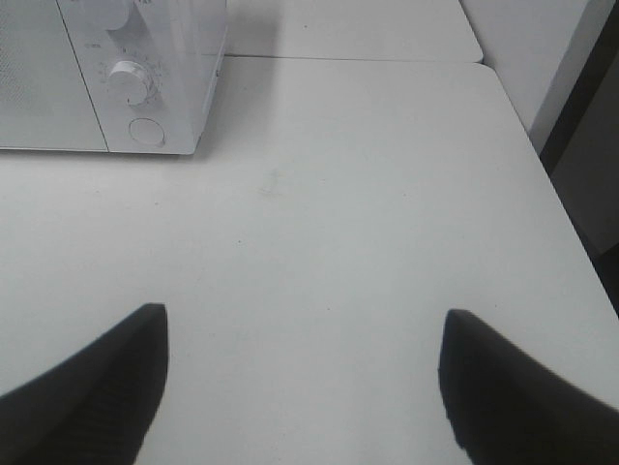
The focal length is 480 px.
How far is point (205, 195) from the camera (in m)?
0.50
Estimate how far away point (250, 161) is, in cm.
53.6
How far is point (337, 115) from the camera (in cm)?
59.7
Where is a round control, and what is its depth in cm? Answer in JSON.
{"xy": [130, 79], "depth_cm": 44.0}
